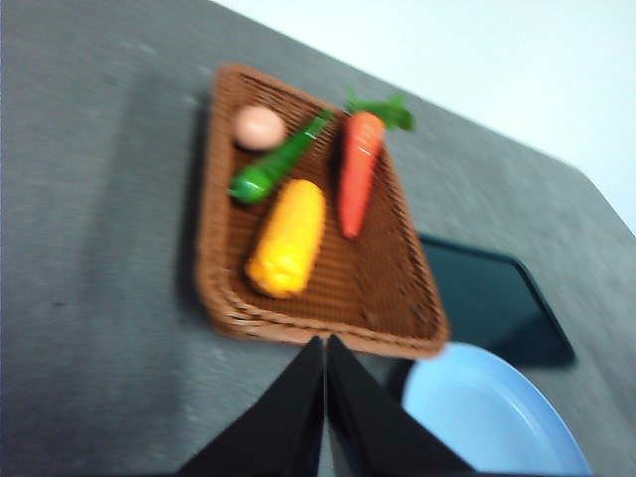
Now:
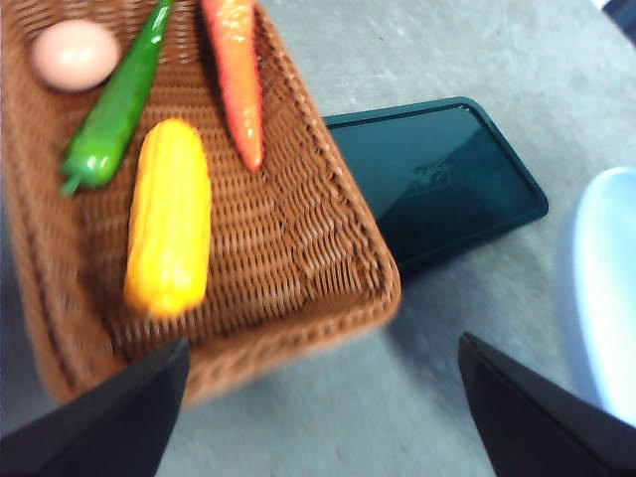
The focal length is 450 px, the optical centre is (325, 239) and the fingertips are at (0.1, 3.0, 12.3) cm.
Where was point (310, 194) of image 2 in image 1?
[388, 263]
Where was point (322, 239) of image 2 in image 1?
[388, 295]
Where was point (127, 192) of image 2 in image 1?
[258, 217]
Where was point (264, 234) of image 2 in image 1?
[342, 281]
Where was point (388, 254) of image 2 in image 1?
[443, 315]
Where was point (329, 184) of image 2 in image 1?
[406, 258]
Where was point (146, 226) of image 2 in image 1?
[277, 227]
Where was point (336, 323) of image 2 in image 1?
[393, 340]
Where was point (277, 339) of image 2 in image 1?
[348, 330]
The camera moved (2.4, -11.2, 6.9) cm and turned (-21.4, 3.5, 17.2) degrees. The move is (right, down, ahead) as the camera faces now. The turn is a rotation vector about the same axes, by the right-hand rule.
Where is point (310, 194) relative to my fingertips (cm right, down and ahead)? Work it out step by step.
Same point in image 1: (388, 263)
Lens distortion: small
Corrected for the turn = (388, 263) rotated by (21.4, -3.5, -17.2) degrees = (341, 76)
Disparity in y = 76 - 194 = -118 px
Pixels from centre = 76 - 239 = -163 px
Depth = (focal length * move down - pixels from centre * move ahead) / disparity = (450 * (-11.2) - (-163) * 6.9) / (-118) = (-5040 - (-1124.7)) / (-118) = -3915.3 / (-118) = 33.2 cm
Right of the camera = (x - centre x) * depth / focal length = (310 - 325) * 33.2 / 450 = -1.1 cm
Down from the camera = (y - centre y) * depth / focal length = (194 - 239) * 33.2 / 450 = -3.3 cm
From the fingertips = (right, down, depth) - fingertips = (-1.1, -3.3, 33.2) - (0.1, 3.0, 12.3) = (-1.2, -6.3, 20.9) cm
Would the fingertips close on that exact spot? no
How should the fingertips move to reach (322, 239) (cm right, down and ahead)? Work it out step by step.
Same point in image 1: (388, 295)
Lens distortion: small
Corrected for the turn = (388, 295) rotated by (21.4, -3.5, -17.2) degrees = (350, 109)
Disparity in y = 109 - 239 = -130 px
Pixels from centre = 109 - 239 = -130 px
Depth = (focal length * move down - pixels from centre * move ahead) / disparity = (450 * (-11.2) - (-130) * 6.9) / (-130) = (-5040 - (-897)) / (-130) = -4143 / (-130) = 31.9 cm
Right of the camera = (x - centre x) * depth / focal length = (322 - 325) * 31.9 / 450 = -0.2 cm
Down from the camera = (y - centre y) * depth / focal length = (239 - 239) * 31.9 / 450 = 0.0 cm
From the fingertips = (right, down, depth) - fingertips = (-0.2, 0.0, 31.9) - (0.1, 3.0, 12.3) = (-0.3, -3.0, 19.6) cm
Would the fingertips close on that exact spot? no
